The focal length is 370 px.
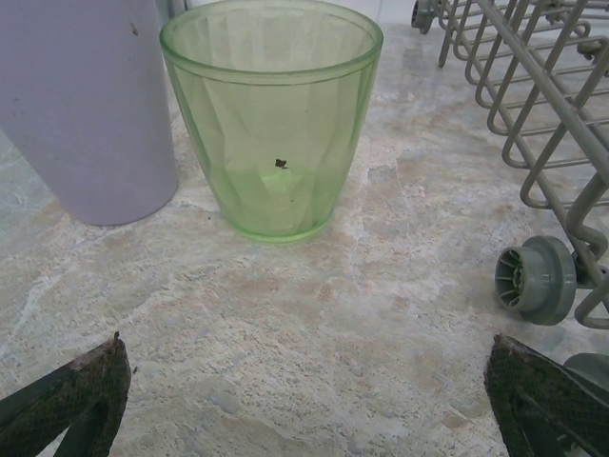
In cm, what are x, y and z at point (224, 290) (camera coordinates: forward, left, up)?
(16.6, 3.5, -2.7)

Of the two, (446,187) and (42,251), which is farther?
(446,187)

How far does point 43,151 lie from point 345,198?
145 millimetres

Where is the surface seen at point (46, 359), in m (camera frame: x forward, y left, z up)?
(0.142, 0.099, -0.050)

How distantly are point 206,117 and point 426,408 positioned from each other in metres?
0.130

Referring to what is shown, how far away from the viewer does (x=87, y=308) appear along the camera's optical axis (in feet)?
0.519

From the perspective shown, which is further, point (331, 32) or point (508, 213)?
point (508, 213)

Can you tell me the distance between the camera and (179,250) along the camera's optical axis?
182mm

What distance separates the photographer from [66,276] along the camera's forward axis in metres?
0.169

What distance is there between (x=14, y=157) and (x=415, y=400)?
265 millimetres

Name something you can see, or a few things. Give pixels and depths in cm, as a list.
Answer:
- green cup (271, 118): 12.8 cm
- lilac cup (87, 106): 14.1 cm

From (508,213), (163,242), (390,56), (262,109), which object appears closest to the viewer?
(262,109)

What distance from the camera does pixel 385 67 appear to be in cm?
34.0

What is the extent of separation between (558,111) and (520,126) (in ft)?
0.226

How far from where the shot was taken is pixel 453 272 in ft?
0.579

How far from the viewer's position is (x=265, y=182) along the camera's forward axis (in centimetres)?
15.4

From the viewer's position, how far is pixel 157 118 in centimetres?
17.2

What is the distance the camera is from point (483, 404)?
134mm
